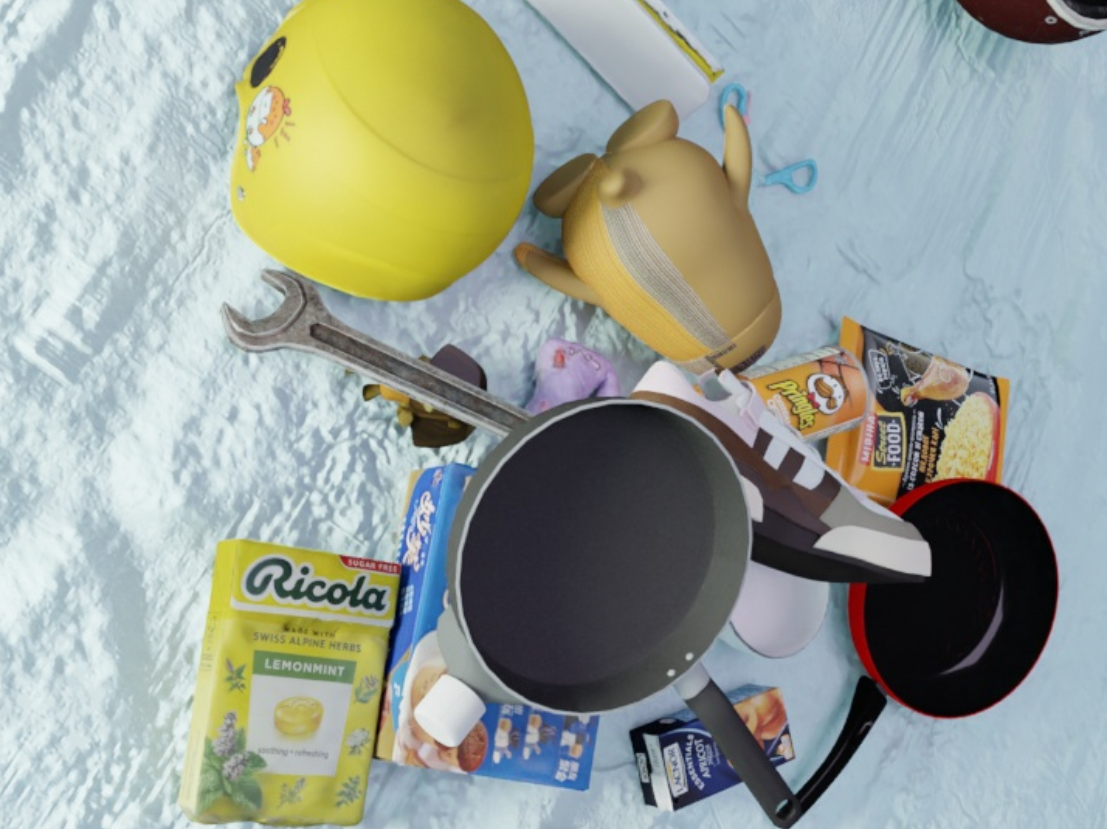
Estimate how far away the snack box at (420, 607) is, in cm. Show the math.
Edges: (470, 465), (470, 775)
True size ≈ 21.8 cm
Apparent size = 775 − 465 = 310 px
Focal length ≈ 1420 px
Depth = focal length × true size ÷ apparent size = 1420 × 21.8 ÷ 310 = 99.9 cm
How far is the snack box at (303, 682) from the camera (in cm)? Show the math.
Edges: (310, 549), (268, 825)
True size ≈ 18.2 cm
Apparent size = √((310 − 268)² + (825 − 549)²) = 279 px
Depth = focal length × true size ÷ apparent size = 1420 × 18.2 ÷ 279 = 92.6 cm
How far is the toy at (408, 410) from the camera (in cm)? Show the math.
Edges: (363, 396), (486, 376)
True size ≈ 8.8 cm
Apparent size = √((486 − 363)² + (396 − 376)²) = 125 px
Depth = focal length × true size ÷ apparent size = 1420 × 8.8 ÷ 125 = 100.0 cm
